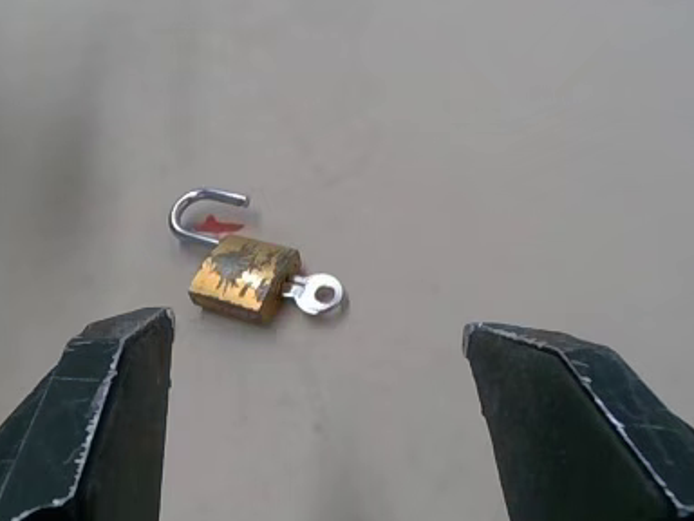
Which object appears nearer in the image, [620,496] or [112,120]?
[620,496]

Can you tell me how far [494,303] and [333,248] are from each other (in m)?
0.05

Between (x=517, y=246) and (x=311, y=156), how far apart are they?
0.232 ft

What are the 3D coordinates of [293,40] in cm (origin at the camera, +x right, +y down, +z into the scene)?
(-2.0, -8.0, 26.2)

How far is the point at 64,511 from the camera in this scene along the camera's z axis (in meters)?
0.06

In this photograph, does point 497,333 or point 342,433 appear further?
point 342,433

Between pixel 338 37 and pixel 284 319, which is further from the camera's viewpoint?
pixel 338 37

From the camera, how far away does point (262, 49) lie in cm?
26.2

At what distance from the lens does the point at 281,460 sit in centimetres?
15.9

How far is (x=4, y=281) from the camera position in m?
0.20

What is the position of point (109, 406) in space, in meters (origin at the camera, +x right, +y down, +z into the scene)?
(-0.023, 0.014, 0.067)

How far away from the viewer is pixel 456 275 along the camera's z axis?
0.610 feet

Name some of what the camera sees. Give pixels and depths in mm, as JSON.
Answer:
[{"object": "key", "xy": [318, 293], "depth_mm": 187}, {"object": "brass padlock", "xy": [244, 275], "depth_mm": 190}]

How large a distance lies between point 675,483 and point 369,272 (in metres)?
0.13

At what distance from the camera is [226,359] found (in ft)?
0.58

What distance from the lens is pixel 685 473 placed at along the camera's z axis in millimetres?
67

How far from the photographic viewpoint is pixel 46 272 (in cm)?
20.5

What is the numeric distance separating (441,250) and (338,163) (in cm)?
4.7
